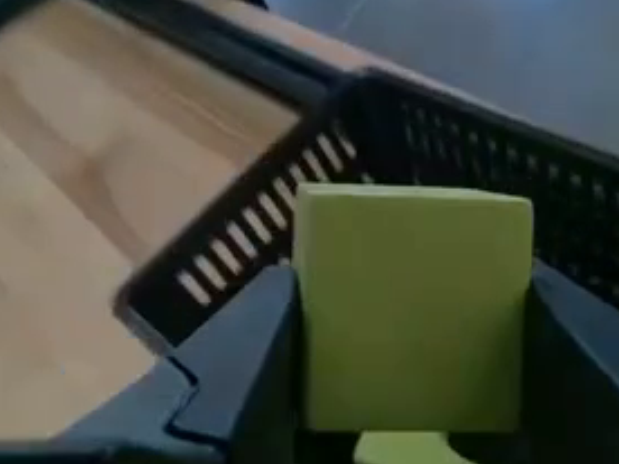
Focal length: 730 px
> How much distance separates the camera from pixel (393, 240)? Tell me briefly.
93 millimeters or so.
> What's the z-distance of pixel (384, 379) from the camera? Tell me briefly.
Roughly 95 millimeters.
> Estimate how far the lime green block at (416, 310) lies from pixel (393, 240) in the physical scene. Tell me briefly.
Estimated: 9 millimeters.
